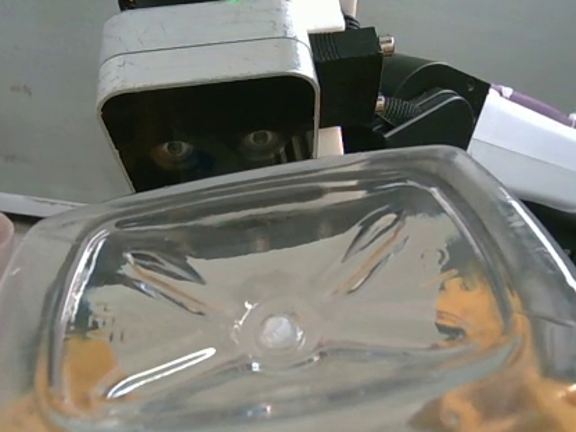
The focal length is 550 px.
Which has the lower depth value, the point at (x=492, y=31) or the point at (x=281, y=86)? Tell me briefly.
Going with the point at (x=281, y=86).
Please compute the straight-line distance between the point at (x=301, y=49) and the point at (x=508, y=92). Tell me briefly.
Roughly 28.6 centimetres.
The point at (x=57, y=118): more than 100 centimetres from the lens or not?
No
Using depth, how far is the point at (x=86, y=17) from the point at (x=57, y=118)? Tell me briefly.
That's roughly 14.4 centimetres.
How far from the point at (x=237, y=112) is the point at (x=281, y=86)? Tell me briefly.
About 1.1 centimetres, straight-line.
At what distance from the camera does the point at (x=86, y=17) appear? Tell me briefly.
I'd say 70.9 centimetres.
